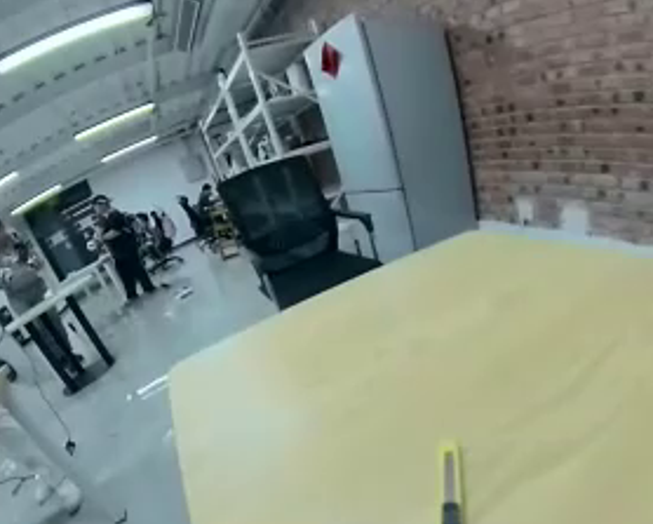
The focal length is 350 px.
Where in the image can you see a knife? (447, 496)
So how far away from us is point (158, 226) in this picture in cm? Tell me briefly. It's 525 centimeters away.
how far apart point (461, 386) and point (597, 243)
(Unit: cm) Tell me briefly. Approximately 162 centimeters.
